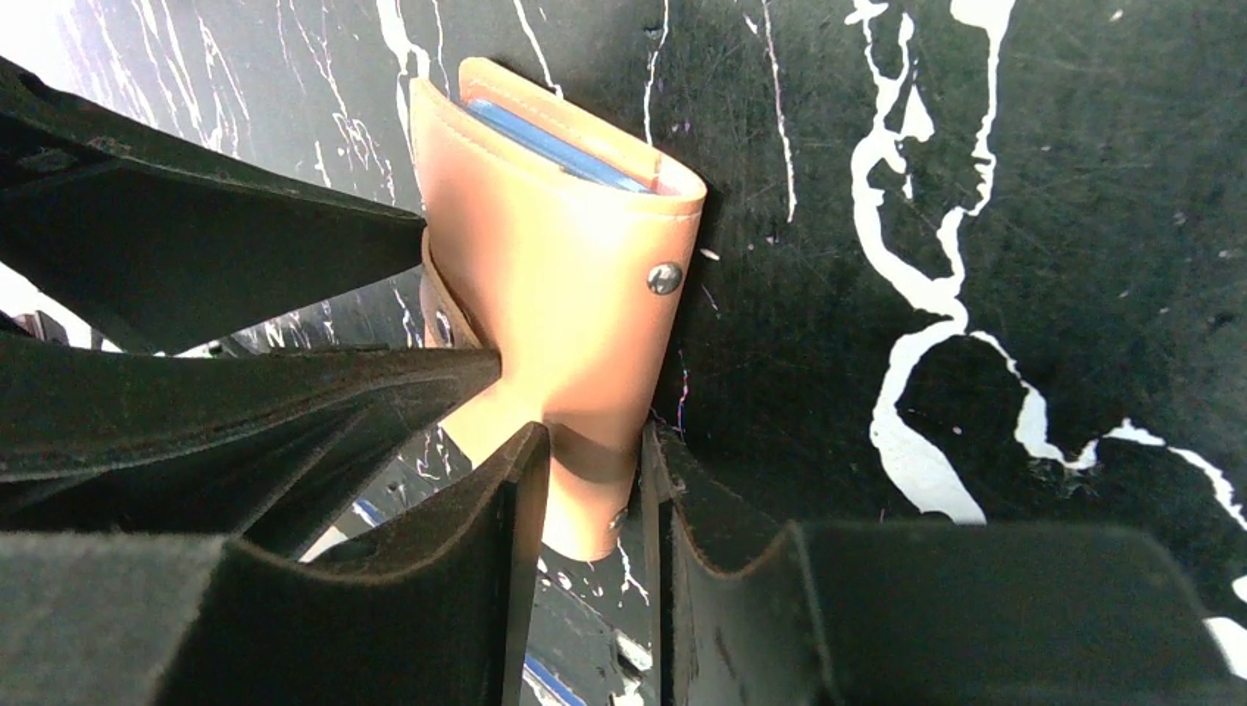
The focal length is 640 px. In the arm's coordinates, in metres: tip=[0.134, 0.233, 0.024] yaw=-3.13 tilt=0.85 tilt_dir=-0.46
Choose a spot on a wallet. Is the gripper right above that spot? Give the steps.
Wallet: at (556, 249)
Spot straight below the gripper: (591, 435)
Error right in the picture ≈ 0.001 m
Error up in the picture ≈ 0.048 m
Picture right, in the arm's axes = (cos(yaw), sin(yaw)) = (cos(-3.13), sin(-3.13)) = (-1.000, -0.012)
Picture up, in the arm's axes = (-sin(yaw), cos(yaw)) = (0.012, -1.000)
Move = error right × picture right + error up × picture up = 0.001 × (-1.000, -0.012) + 0.048 × (0.012, -1.000) = (0.000, -0.048) m
New position = tip + move = (0.134, 0.233) + (0.000, -0.048) = (0.134, 0.185) m
Length of the move = √(0.000² + (-0.048)²) = 0.048 m
Lined up (within 0.02 m)? 0.048 ≥ 0.02, so no
